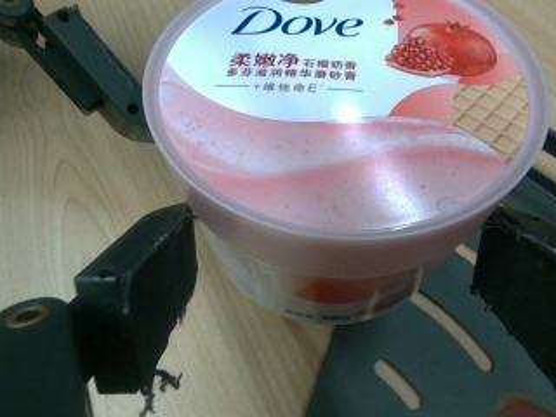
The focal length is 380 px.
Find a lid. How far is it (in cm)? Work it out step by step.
Position in the image: (346, 113)
Edges: (148, 117), (546, 117)
Size in the image = 546 − 148 = 398 px
Physical size ≈ 7.9 cm
Distance = focal length × physical size ÷ size in the image = 380 × 7.9 ÷ 398 = 7.5 cm
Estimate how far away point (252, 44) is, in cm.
8.4
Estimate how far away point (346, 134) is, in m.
0.07
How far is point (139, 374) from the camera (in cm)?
6.4
